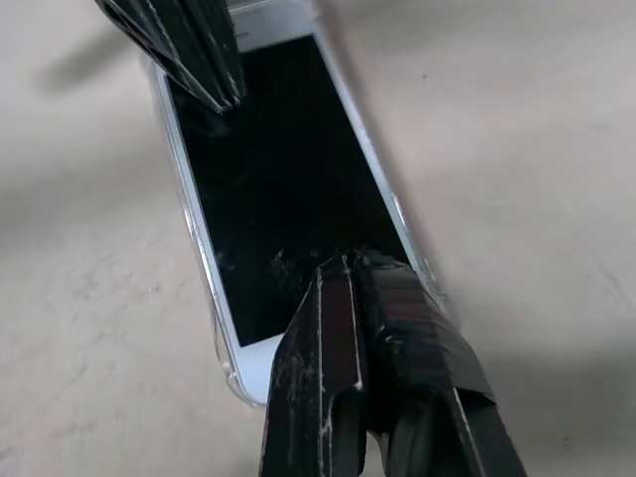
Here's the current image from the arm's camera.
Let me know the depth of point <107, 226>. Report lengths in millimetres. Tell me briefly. 120 millimeters from the camera.
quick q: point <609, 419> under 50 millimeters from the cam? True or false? False.
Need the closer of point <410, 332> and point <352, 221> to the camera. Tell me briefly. Closer: point <410, 332>
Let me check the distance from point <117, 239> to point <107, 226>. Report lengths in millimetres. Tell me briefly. Roughly 6 millimeters.
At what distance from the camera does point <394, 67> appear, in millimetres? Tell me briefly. About 122 millimeters.
